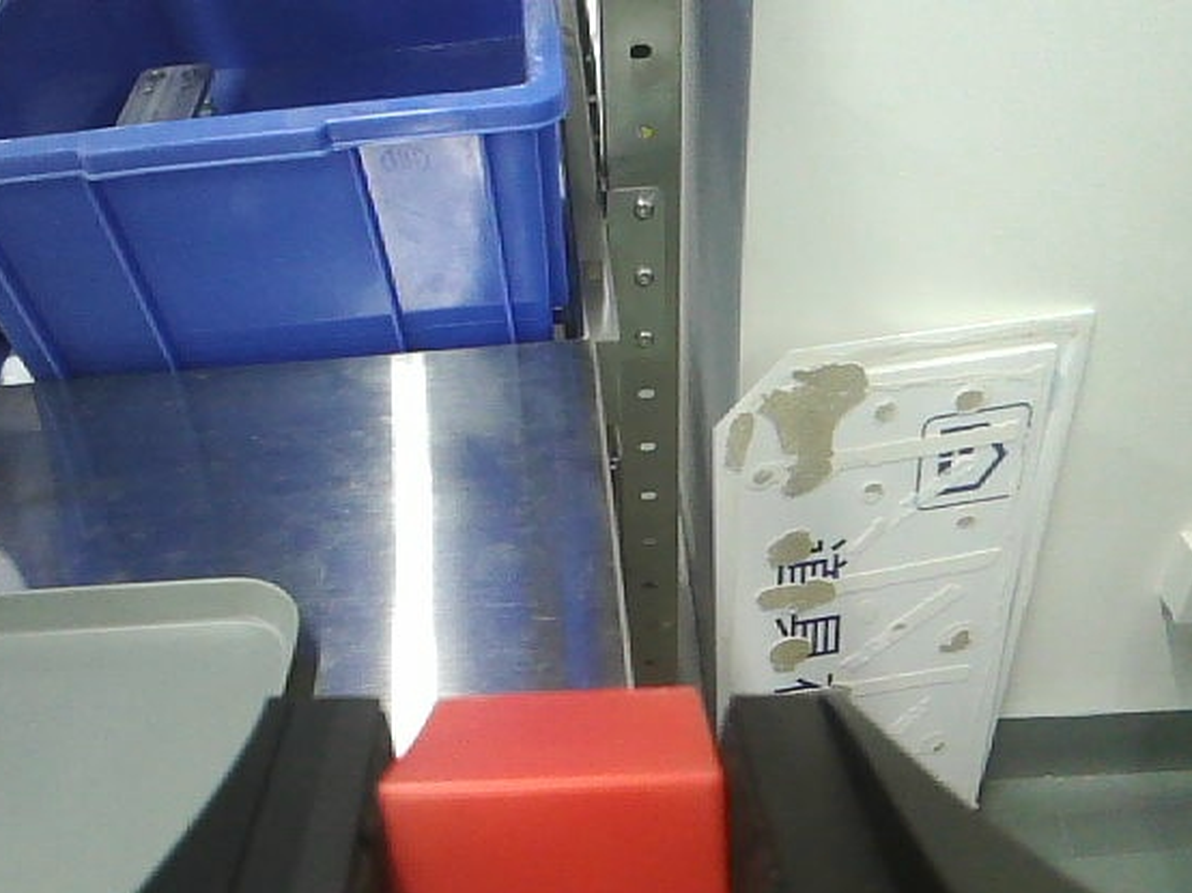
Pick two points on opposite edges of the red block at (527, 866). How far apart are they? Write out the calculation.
True size ~ 3.1 cm
Endpoints: (391, 873), (726, 858)
Apparent size = sqrt((726 - 391)**2 + (873 - 858)**2) = 335 px
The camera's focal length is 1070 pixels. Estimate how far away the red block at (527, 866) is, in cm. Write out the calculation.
Depth = focal length * true size / apparent size = 1070 * 3.1 / 335 = 9.9 cm
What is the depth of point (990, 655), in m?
1.045
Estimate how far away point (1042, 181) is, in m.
0.769
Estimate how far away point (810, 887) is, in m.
0.086
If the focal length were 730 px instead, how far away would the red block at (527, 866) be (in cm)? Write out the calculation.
Depth = focal length * true size / apparent size = 730 * 3.1 / 335 = 6.8 cm
